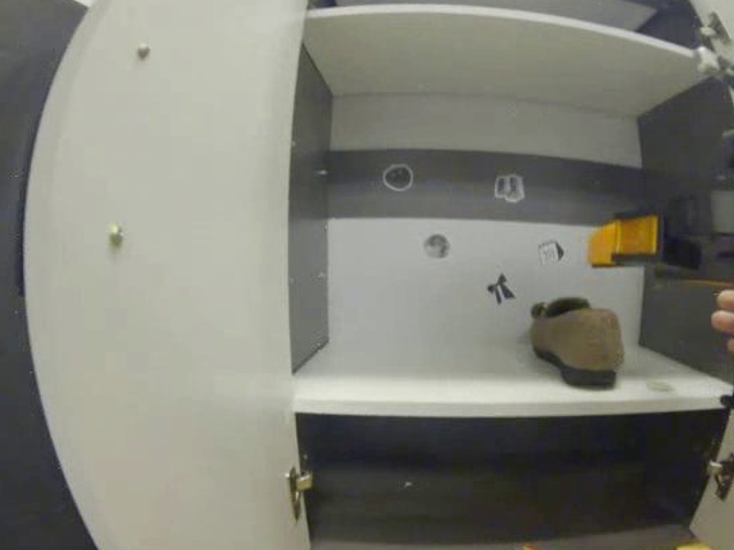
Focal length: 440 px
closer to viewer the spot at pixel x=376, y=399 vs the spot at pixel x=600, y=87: The spot at pixel x=376, y=399
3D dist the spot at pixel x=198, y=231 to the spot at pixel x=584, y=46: 18.8 inches
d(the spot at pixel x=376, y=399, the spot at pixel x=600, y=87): 21.9 inches
